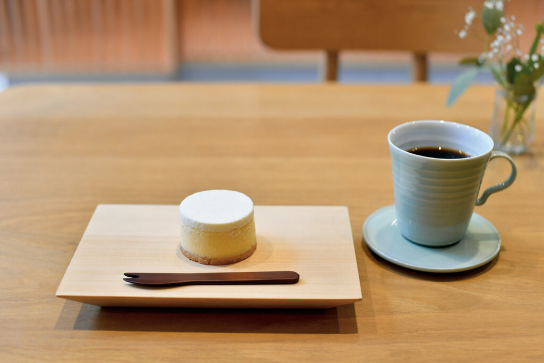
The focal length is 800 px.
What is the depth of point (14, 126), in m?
0.941
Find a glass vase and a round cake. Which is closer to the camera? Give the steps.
Glass vase: pixel (512, 122), depth ≈ 85.5 cm
Round cake: pixel (217, 227), depth ≈ 61.0 cm
Compare the depths: 61.0 < 85.5
Closer: round cake
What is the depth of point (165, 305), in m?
0.595
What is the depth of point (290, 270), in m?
0.612
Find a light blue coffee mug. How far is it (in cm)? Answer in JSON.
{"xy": [439, 180], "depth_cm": 62.7}
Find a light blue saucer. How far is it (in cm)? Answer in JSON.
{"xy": [431, 256], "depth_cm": 65.3}
